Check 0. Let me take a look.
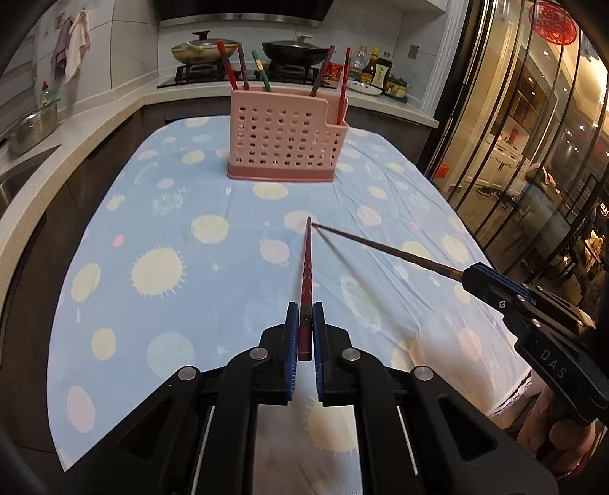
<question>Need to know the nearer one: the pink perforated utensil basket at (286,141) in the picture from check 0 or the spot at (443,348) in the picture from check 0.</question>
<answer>the spot at (443,348) in the picture from check 0</answer>
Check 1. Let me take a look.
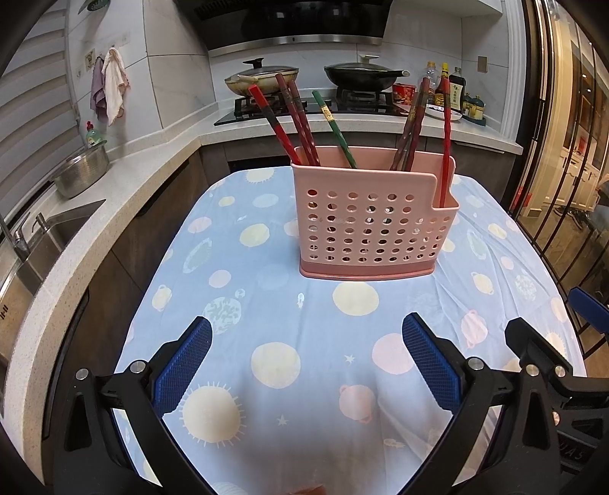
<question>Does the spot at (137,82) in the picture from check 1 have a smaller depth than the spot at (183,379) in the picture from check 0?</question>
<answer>no</answer>
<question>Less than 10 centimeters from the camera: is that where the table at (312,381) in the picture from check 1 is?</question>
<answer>no</answer>
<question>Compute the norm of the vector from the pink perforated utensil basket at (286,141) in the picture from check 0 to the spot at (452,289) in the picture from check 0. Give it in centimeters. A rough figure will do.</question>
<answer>32 centimeters</answer>
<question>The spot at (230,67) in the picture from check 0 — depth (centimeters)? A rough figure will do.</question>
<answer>22 centimeters</answer>
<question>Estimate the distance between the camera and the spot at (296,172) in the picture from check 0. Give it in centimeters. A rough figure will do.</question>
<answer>37 centimeters</answer>
